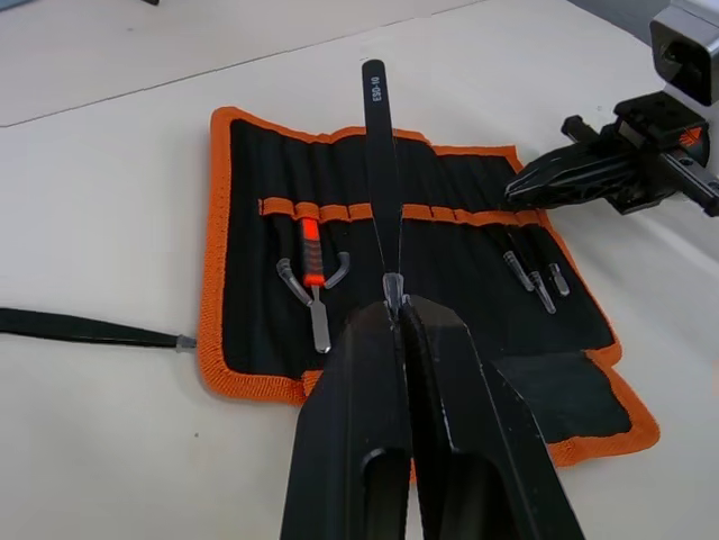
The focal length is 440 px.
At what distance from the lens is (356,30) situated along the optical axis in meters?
0.392

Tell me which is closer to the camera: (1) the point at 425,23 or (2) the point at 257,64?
(2) the point at 257,64

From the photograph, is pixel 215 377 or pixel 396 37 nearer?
pixel 215 377

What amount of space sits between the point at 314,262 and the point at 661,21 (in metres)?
0.213

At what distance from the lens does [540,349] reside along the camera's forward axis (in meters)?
0.221

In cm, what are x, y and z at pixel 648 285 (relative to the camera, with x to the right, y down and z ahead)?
(18.3, 1.0, 27.9)

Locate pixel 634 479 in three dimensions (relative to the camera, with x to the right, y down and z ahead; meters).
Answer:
(0.119, 0.091, 0.190)

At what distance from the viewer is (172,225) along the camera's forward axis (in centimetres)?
20.9

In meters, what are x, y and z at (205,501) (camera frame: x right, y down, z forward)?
(-0.051, 0.077, 0.146)

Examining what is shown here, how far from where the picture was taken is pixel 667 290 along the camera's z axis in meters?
0.280

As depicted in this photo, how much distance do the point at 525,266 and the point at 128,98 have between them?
0.251 m

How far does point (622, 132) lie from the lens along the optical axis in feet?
0.849

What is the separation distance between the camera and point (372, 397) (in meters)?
0.062

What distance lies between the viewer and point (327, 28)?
14.97 inches

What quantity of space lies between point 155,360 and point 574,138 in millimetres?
276

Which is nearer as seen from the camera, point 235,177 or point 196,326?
point 196,326

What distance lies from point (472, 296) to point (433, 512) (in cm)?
17.4

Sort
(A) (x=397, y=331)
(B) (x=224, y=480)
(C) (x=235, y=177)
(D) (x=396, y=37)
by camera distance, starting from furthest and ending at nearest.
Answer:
(D) (x=396, y=37) → (C) (x=235, y=177) → (B) (x=224, y=480) → (A) (x=397, y=331)

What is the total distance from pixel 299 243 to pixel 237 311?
2.00 inches

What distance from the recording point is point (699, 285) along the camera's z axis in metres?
0.294

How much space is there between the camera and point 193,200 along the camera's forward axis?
0.221 meters

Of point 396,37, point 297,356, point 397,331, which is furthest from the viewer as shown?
point 396,37

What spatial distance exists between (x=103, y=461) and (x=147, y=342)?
4.4 cm
